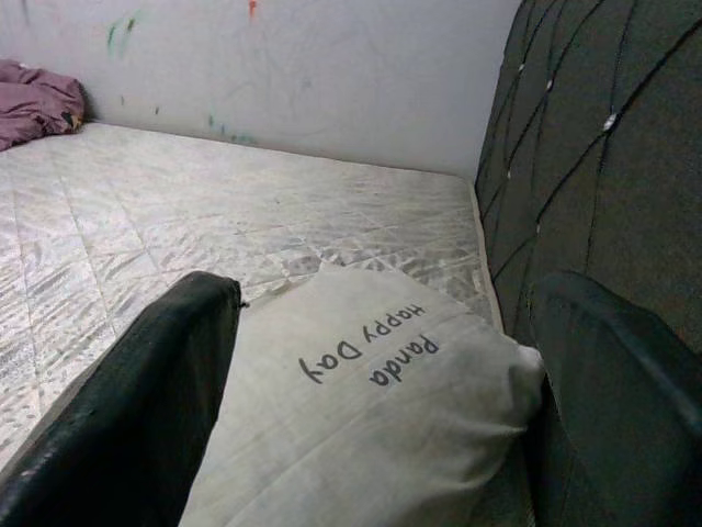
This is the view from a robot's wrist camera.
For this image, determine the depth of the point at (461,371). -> 408 mm
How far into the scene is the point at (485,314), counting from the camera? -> 719 mm
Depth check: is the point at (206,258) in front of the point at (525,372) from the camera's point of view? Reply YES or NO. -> NO
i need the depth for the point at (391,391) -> 362 mm
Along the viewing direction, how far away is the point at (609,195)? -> 405 mm
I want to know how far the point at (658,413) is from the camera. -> 63 mm
